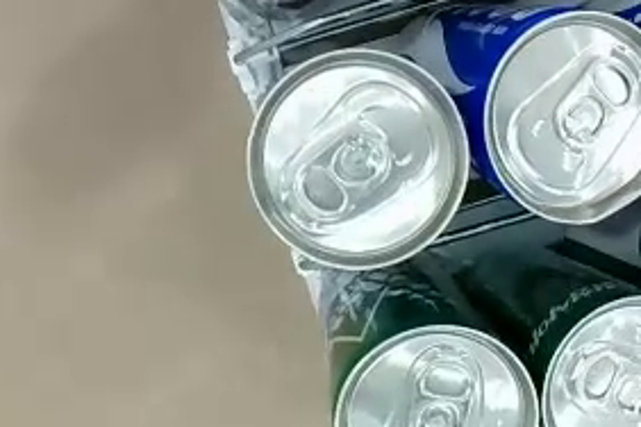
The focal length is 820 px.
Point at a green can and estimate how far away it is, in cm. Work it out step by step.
Position in the image: (435, 405)
Endpoints: (335, 400), (529, 376)
Size in pixels = sqrt((529 - 335)^2 + (400 - 376)^2) = 195 px
Physical size ≈ 4.9 cm
Depth = focal length * physical size / size in pixels = 820 * 4.9 / 195 = 20.6 cm
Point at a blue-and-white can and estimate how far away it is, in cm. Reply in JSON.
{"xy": [567, 101], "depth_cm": 18.4}
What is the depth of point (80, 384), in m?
0.35
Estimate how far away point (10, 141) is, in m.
0.32
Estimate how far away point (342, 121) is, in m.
0.18
